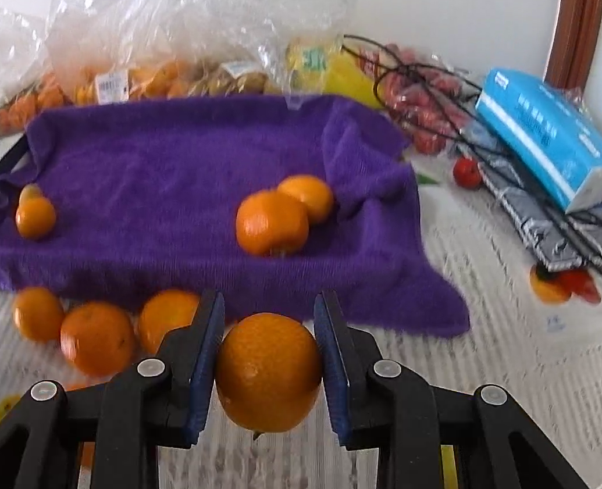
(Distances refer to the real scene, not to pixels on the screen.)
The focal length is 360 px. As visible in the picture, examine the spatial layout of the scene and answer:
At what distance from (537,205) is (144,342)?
1.002ft

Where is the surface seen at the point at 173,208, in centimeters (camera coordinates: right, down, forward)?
(-9.5, -2.6, 25.5)

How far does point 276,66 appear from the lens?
0.28m

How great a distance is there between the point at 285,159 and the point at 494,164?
195 mm

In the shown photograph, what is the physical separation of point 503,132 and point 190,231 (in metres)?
0.31

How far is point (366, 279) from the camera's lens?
185 millimetres

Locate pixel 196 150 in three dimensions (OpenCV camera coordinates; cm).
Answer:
(-9.5, -8.4, 30.8)

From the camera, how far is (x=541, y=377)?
17.4 cm

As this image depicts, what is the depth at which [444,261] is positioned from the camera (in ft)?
0.78

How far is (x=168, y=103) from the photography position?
0.31 m

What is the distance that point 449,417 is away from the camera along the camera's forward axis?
6.9 cm

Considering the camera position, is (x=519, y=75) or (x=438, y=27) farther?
(x=438, y=27)

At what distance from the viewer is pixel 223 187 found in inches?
10.76

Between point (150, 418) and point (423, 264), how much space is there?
165mm

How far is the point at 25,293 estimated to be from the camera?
0.17 meters

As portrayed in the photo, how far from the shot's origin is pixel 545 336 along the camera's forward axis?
0.627 feet

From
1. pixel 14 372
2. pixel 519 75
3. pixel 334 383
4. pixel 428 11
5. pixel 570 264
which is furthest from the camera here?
pixel 428 11

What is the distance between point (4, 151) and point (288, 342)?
432 millimetres

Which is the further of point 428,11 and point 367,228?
point 428,11

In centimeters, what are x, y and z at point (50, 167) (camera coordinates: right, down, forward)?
(-24.6, -7.2, 28.5)

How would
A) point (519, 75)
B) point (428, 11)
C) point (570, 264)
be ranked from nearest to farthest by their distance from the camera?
point (570, 264)
point (519, 75)
point (428, 11)

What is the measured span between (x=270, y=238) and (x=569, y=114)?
0.998ft
